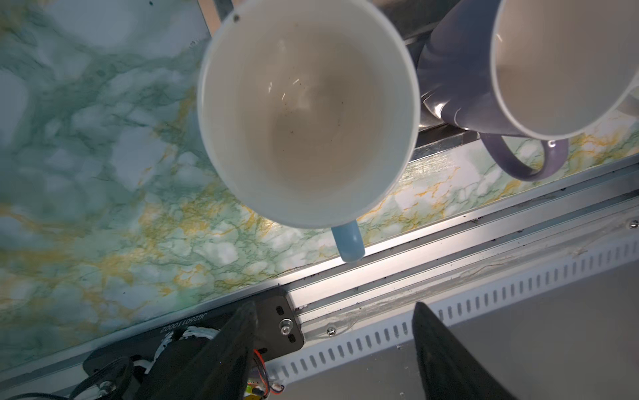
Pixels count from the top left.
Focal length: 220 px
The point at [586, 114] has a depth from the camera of 12.1 cm.
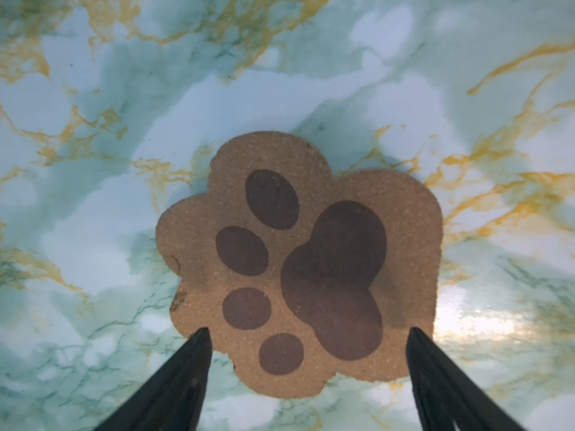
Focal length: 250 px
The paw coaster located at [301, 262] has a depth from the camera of 10.5 cm.
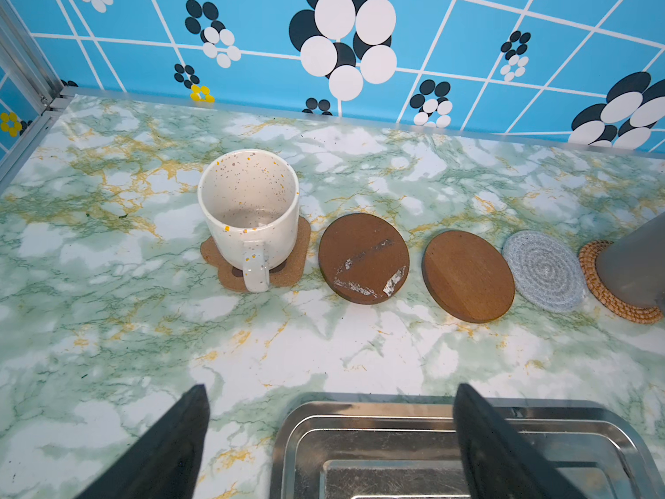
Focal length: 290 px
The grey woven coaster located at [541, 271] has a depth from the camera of 37.5 cm.
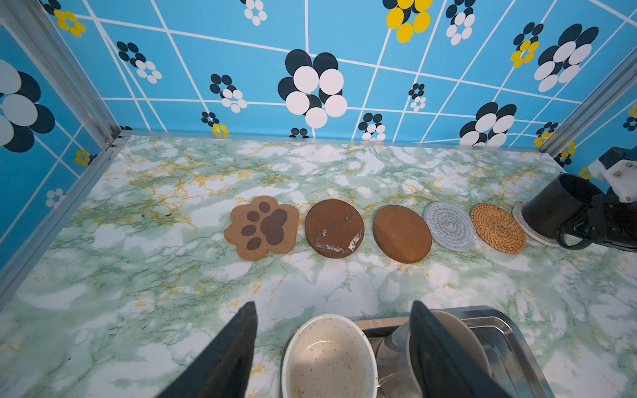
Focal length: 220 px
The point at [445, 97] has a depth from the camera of 56.0 cm.
